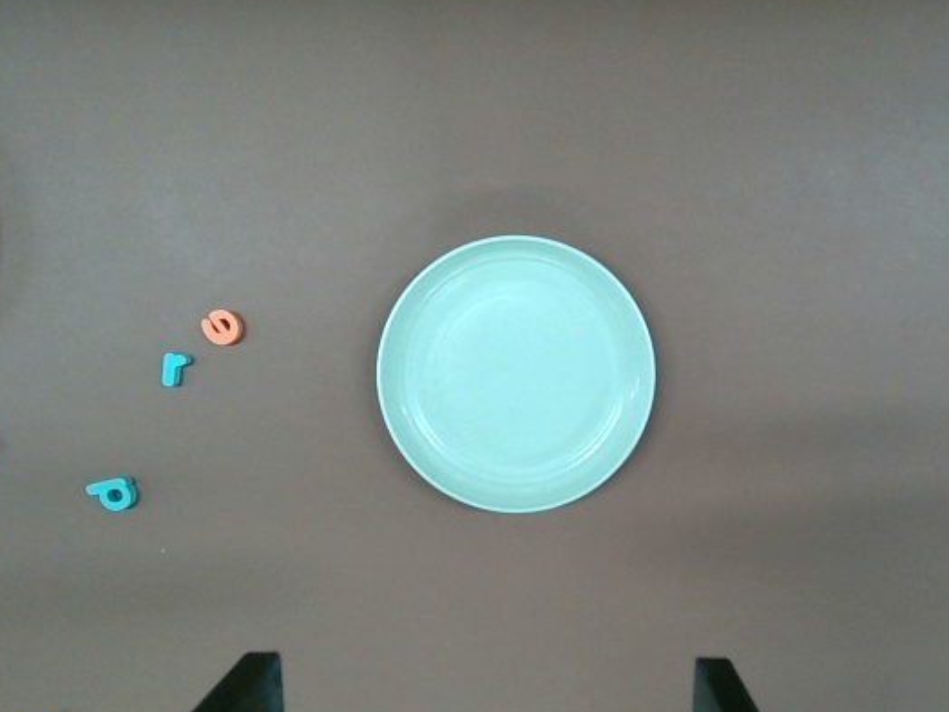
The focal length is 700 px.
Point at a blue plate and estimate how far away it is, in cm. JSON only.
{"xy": [518, 370], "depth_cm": 52.1}
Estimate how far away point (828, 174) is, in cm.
50.4
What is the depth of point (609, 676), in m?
0.564
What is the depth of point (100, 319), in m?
0.518
